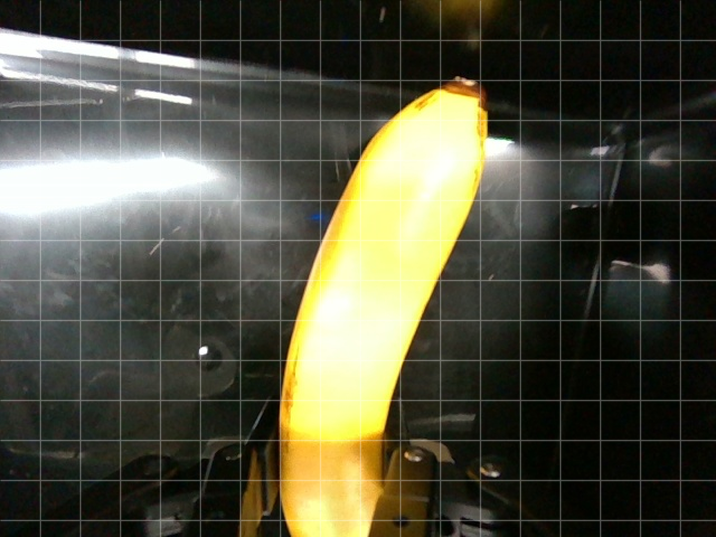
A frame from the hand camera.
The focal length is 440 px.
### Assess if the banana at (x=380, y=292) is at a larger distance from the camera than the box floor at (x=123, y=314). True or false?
false

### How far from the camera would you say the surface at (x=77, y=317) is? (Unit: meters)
about 0.165 m

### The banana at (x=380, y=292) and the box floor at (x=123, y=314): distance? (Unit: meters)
about 0.108 m

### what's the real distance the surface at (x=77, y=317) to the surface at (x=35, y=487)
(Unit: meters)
about 0.074 m

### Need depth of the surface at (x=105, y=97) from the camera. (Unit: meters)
about 0.153 m

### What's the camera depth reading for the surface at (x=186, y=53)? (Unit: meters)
about 0.151 m

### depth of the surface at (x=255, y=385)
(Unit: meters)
about 0.173 m

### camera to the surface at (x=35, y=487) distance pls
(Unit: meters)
about 0.175 m

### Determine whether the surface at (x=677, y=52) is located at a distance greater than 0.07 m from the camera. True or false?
true

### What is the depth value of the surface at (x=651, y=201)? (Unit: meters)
about 0.152 m

